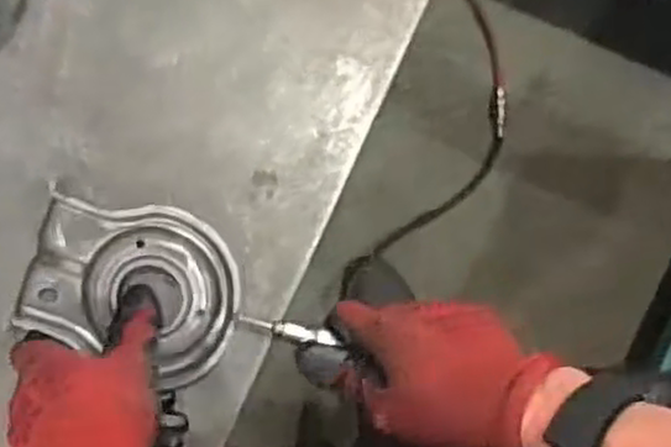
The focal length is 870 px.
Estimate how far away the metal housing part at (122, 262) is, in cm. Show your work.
Opposite edges: (30, 260), (235, 329)
Actual size ~ 12.5 cm
Apparent size = sqrt((235 - 30)**2 + (329 - 260)**2) = 216 px
Distance = focal length * actual size / apparent size = 870 * 12.5 / 216 = 50.3 cm
